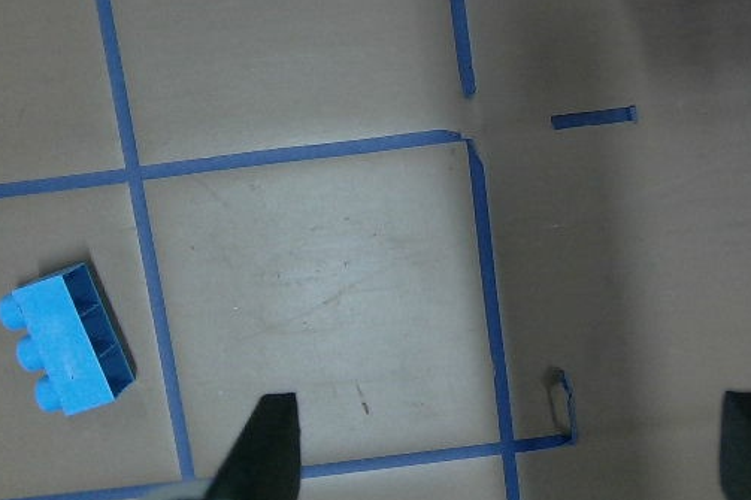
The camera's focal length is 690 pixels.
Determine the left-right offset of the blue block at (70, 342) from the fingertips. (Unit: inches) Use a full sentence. The lateral shift required before the jaws line up with the blue block at (70, 342) is 11.0 inches to the left.
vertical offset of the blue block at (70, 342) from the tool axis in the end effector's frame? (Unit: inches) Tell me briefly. Go 4.1 inches down.
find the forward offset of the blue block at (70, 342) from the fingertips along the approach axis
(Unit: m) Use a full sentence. The axial distance from the jaws to the blue block at (70, 342) is 0.299 meters.
